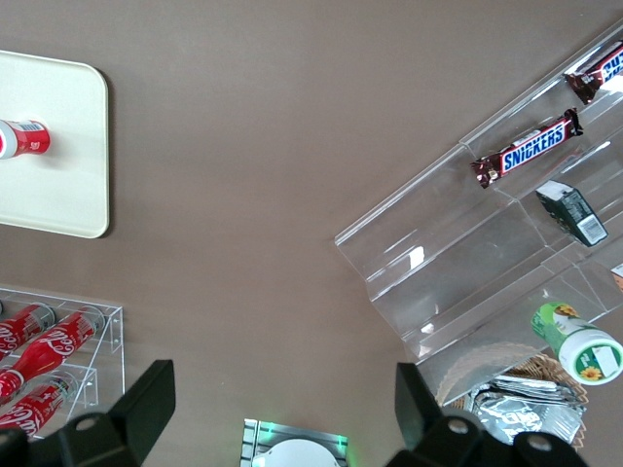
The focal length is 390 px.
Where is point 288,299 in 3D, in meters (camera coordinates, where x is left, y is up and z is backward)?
(0.046, -0.111, -0.623)

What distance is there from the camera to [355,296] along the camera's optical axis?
61.5 cm

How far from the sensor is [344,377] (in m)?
0.664

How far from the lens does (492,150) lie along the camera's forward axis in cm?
53.0

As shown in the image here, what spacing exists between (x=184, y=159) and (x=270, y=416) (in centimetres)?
47.8

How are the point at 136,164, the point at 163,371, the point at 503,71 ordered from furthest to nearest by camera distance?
the point at 136,164, the point at 503,71, the point at 163,371

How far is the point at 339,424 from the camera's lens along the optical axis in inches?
27.57

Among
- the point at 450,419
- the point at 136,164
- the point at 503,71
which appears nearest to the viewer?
the point at 450,419

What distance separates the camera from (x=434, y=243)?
1.902 feet

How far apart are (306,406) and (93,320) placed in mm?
392

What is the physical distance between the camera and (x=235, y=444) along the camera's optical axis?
728 millimetres

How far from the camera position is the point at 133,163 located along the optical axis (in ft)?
1.873

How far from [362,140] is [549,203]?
0.251m

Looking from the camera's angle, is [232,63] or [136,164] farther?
[136,164]

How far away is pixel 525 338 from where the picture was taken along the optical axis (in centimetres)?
57.6

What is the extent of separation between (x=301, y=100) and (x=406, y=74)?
0.144 m

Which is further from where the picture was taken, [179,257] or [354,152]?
[179,257]

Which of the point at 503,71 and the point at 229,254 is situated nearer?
the point at 503,71

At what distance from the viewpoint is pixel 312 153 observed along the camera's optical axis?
1.806 feet

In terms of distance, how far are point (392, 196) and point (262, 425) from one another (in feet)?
1.592

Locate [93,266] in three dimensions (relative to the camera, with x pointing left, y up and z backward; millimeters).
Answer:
(362, -58, -629)

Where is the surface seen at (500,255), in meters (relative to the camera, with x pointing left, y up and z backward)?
(-0.277, -0.038, -0.586)

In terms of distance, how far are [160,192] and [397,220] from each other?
1.173ft
